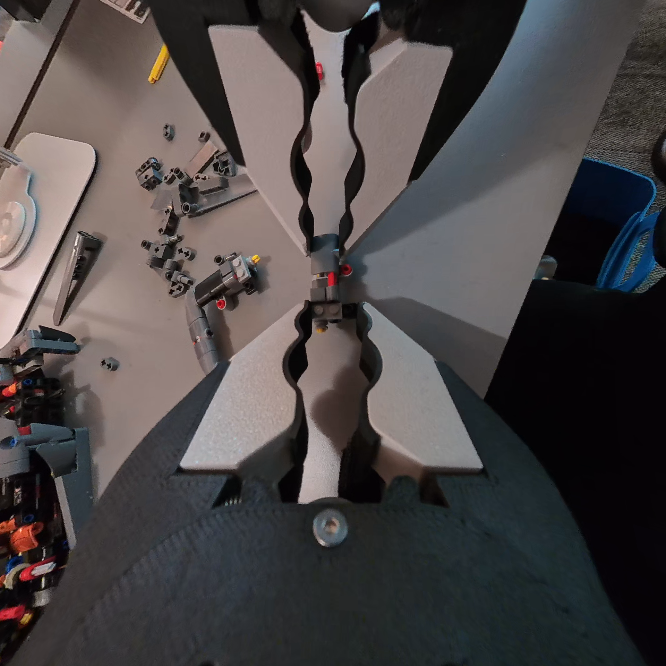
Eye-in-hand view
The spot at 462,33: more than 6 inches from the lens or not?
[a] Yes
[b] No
b

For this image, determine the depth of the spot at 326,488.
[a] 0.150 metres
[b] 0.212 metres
a

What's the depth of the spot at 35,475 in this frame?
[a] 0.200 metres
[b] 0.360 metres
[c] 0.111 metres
a

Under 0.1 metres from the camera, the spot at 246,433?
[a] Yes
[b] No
a

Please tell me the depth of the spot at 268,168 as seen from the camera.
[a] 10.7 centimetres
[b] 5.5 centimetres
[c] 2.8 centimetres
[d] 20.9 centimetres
a

